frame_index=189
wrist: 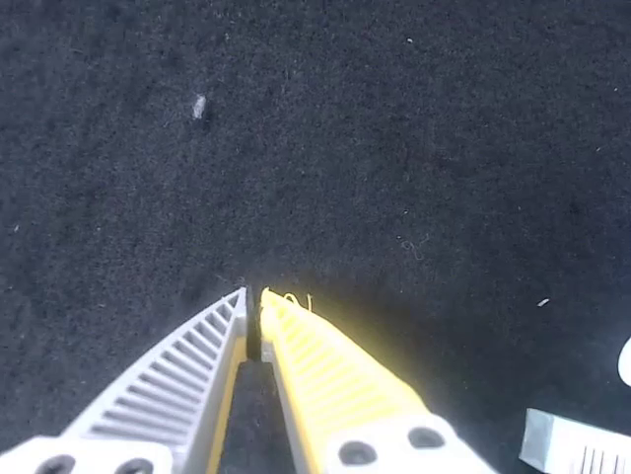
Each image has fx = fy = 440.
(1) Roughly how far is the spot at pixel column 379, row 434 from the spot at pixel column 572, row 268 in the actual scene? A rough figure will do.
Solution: ~0.14 m
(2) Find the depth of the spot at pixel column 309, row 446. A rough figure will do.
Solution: ~0.08 m
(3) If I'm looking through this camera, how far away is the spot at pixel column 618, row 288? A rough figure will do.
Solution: ~0.17 m
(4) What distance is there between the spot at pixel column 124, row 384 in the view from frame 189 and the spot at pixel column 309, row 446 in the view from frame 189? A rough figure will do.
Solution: ~0.04 m
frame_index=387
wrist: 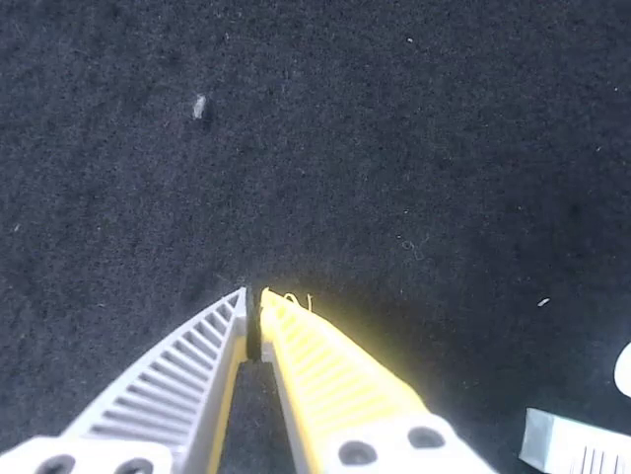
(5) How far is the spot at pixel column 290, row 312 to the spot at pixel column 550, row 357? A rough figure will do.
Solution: ~0.10 m
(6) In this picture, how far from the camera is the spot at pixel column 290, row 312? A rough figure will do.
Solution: ~0.12 m
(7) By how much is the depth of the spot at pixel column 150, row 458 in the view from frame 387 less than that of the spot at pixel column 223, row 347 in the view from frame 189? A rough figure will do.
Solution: 0.04 m
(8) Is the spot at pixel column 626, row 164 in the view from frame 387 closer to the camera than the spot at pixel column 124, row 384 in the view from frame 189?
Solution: No
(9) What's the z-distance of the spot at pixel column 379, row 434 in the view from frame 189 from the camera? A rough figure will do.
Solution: ~0.08 m
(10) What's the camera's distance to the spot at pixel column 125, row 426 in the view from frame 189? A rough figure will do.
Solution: ~0.08 m
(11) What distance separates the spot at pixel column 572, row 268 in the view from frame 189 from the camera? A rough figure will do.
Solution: ~0.18 m
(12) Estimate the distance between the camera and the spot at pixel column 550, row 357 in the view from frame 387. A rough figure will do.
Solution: ~0.16 m
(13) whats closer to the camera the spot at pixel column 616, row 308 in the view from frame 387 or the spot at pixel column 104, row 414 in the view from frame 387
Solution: The spot at pixel column 104, row 414 in the view from frame 387
